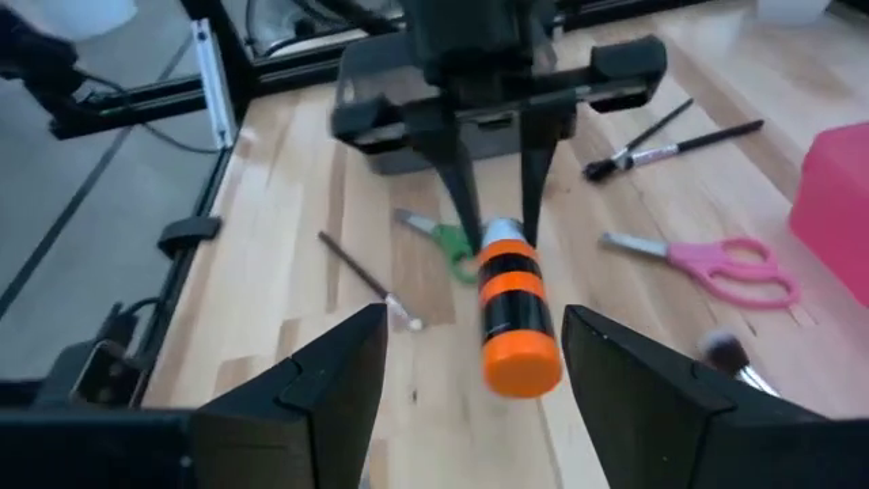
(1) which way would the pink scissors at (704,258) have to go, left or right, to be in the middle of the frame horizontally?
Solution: Left.
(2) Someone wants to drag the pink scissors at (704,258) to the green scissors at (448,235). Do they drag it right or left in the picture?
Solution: Left.
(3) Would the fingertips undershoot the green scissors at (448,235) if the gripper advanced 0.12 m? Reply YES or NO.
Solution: YES.
